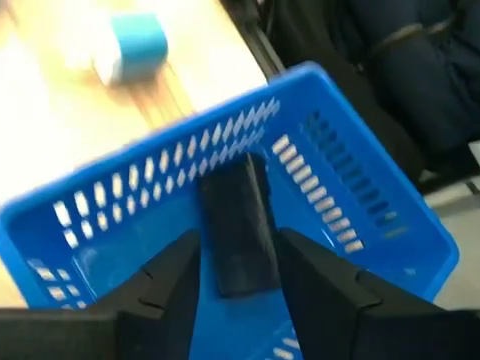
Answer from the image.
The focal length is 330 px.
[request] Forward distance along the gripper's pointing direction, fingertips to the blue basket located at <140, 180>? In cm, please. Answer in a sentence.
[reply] I'd say 2.1 centimeters.
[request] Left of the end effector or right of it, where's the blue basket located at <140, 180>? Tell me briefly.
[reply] Left, no doubt.
